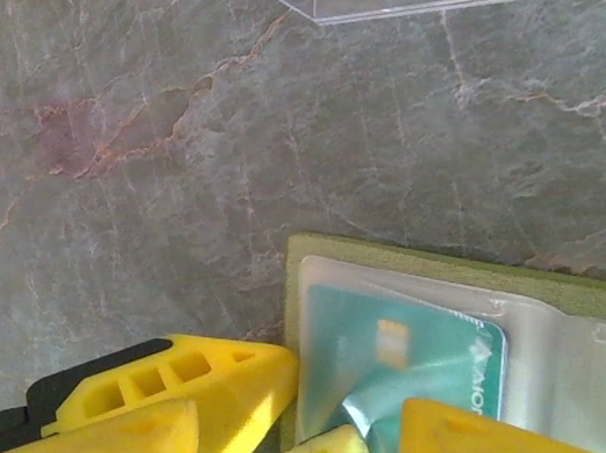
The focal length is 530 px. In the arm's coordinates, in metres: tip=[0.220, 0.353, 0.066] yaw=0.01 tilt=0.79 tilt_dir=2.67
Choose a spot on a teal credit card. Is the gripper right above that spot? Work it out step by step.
Teal credit card: at (376, 351)
Going straight down, the gripper lands at: (412, 363)
Offset right in the image ~ -0.010 m
Offset up in the image ~ -0.001 m
Image right, in the arm's axes = (cos(yaw), sin(yaw)) = (cos(0.01), sin(0.01)) = (1.000, 0.010)
Image up, in the arm's axes = (-sin(yaw), cos(yaw)) = (-0.010, 1.000)
Move = offset right * image right + offset up * image up = -0.010 * (1.000, 0.010) + (-0.001) * (-0.010, 1.000) = (-0.010, -0.001) m
Target = tip + move = (0.220, 0.353) + (-0.010, -0.001) = (0.210, 0.352) m
Distance to move = sqrt((-0.010)**2 + (-0.001)**2) = 0.010 m
Lined up (within 0.02 m)? 0.010 < 0.02, so yes
